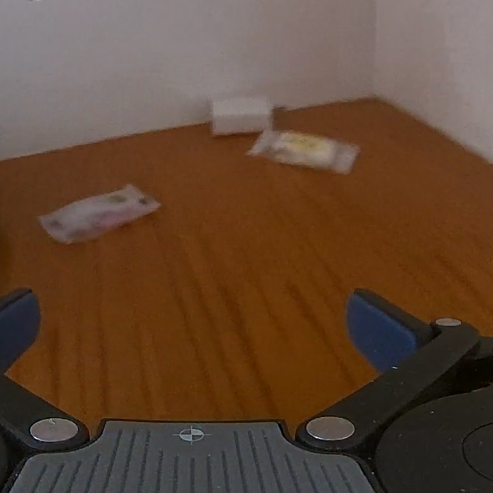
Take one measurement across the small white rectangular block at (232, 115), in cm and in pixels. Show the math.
Real span ≈ 4.8 cm
Endpoints: (210, 117), (272, 114)
Span in the image = √((272 - 210)² + (117 - 114)²) = 62 px
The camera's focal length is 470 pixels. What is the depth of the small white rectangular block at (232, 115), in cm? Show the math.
Depth = focal length × real span / span in the image = 470 × 4.8 / 62 = 36.4 cm
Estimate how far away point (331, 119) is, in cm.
38.0
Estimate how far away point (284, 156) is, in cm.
31.6
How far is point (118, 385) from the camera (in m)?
0.163
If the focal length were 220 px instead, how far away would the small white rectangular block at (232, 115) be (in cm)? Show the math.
Depth = focal length × real span / span in the image = 220 × 4.8 / 62 = 17.0 cm
